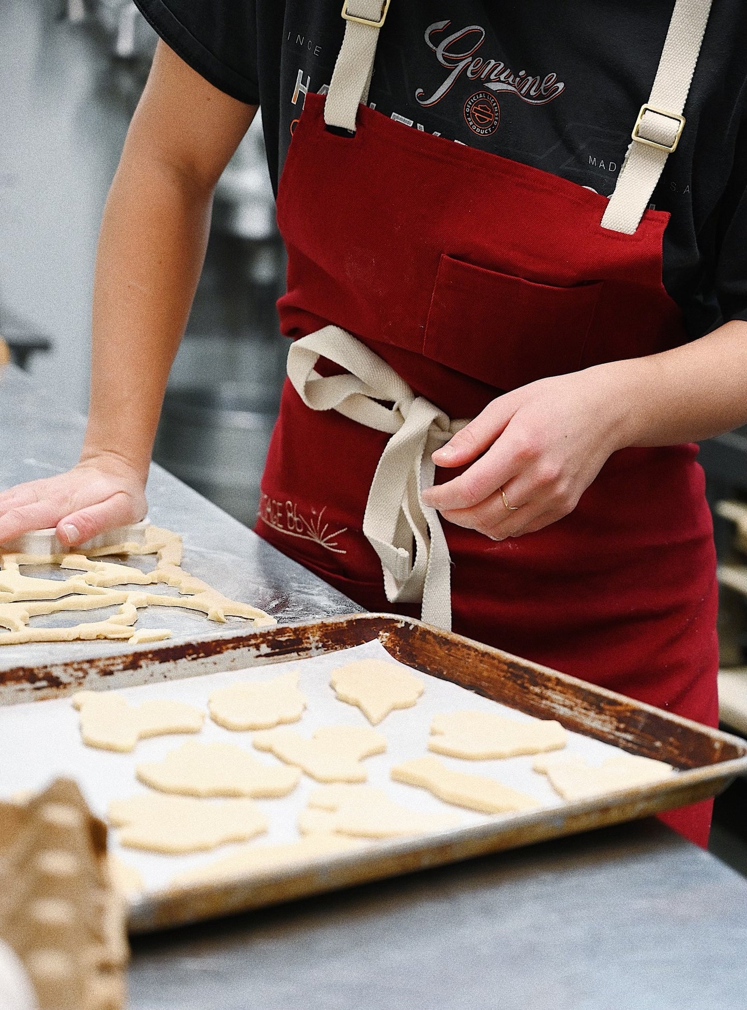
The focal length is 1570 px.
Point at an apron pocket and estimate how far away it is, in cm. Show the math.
Location: (506, 325)
Endpoints: (429, 315), (584, 333)
Size in the image = sqrt((584 - 429)^2 + (333 - 315)^2) = 156 px
Real size: about 11.8 cm
Distance from the camera = focal length * real size / size in the image = 1570 * 11.8 / 156 = 118.8 cm
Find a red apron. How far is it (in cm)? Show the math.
Location: (469, 341)
Endpoints: (312, 94), (705, 841)
Size in the image = sqrt((705 - 312)^2 + (841 - 94)^2) = 844 px
Real size: about 65.7 cm
Distance from the camera = focal length * real size / size in the image = 1570 * 65.7 / 844 = 122.2 cm
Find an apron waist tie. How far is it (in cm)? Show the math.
Location: (397, 462)
Endpoints: (336, 326), (448, 629)
Size in the image = sqrt((448 - 336)^2 + (629 - 326)^2) = 323 px
Real size: about 24.7 cm
Distance from the camera = focal length * real size / size in the image = 1570 * 24.7 / 323 = 120.1 cm
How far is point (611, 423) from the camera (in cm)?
108.0
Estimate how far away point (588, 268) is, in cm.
114.7
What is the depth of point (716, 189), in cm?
115.7
